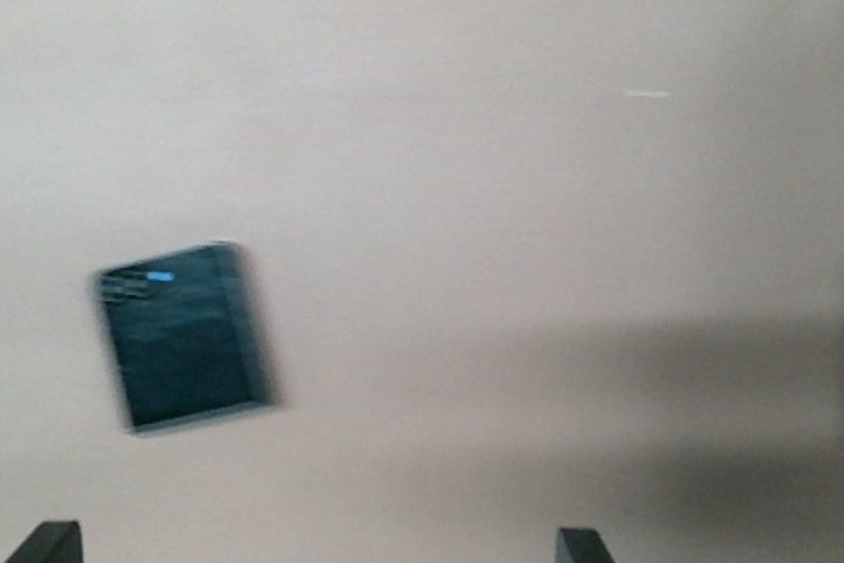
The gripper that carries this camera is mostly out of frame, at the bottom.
If the gripper were to line up with the phone near (181, 333), would it shift left or right? Going by the photo, left.
Distance from the jaw tips to the phone near (181, 333) along the approach axis? In centimetres, please. No need to be exact. Around 24 cm to go.
